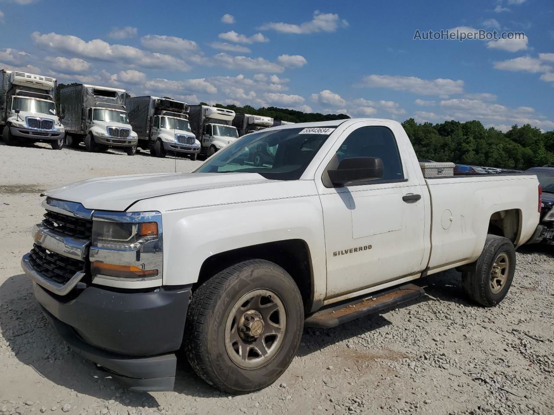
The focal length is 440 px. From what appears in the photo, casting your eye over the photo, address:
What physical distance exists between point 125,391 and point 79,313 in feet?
2.26

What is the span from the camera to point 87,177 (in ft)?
43.3

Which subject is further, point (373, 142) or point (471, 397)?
point (373, 142)

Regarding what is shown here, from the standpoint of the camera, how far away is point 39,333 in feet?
11.6

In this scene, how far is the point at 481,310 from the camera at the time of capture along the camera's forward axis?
491 centimetres

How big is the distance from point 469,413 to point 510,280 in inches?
106

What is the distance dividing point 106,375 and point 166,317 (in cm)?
91

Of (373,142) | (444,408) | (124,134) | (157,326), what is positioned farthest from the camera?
(124,134)

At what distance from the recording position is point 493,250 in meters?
4.80

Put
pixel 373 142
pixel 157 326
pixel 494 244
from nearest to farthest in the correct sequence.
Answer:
pixel 157 326 < pixel 373 142 < pixel 494 244

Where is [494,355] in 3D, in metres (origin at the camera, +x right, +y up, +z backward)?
(1.87, -1.28, -3.81)

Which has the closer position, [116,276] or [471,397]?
[116,276]

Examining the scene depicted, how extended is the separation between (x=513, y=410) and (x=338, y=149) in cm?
226

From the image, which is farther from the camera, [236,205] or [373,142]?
[373,142]

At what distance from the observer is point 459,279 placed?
20.0 feet

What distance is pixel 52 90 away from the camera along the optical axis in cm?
2311

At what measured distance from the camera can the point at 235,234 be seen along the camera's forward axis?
9.09 ft

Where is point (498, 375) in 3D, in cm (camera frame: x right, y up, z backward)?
(175, -132, -347)

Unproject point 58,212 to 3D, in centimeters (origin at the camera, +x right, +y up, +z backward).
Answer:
(-144, -3, -291)

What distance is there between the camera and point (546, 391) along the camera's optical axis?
3275 millimetres

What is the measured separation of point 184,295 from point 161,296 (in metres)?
0.13

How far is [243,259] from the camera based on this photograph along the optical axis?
3.02 m

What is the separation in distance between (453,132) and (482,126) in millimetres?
9132
